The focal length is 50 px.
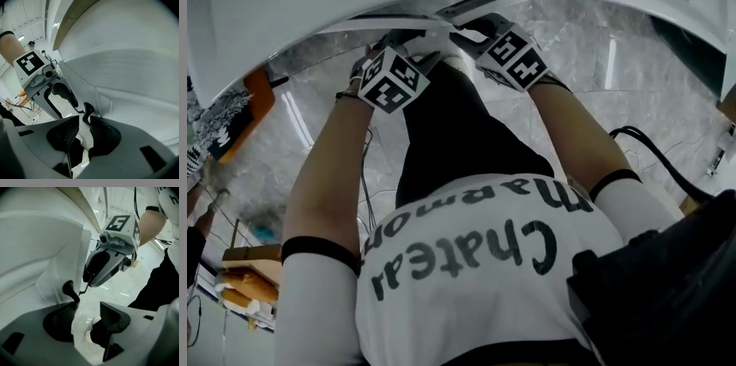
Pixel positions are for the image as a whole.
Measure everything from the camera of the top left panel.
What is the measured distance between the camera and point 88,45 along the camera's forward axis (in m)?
0.10

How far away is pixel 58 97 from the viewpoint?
3.709ft

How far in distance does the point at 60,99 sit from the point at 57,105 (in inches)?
6.05

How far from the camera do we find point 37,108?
1031 mm

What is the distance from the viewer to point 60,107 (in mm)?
874

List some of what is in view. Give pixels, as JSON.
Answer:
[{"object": "white door", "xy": [85, 83]}, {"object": "black handle", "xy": [88, 109]}]

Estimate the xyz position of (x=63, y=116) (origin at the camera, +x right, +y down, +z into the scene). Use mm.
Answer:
(-409, 429, 719)

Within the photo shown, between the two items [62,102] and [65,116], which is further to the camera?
[62,102]

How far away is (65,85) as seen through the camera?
150 mm

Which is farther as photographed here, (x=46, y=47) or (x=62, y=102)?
(x=46, y=47)

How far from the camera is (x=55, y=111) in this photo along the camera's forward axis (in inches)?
4.41

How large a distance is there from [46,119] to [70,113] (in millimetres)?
530

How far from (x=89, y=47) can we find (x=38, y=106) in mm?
1816

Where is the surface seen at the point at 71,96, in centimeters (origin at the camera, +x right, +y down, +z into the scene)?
(-5.4, 2.1, 15.6)

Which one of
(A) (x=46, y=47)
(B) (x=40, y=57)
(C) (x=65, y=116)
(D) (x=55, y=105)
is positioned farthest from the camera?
(A) (x=46, y=47)

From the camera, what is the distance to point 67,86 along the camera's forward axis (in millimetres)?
151

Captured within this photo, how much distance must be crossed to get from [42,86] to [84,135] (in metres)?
0.64

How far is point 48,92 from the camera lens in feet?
0.39
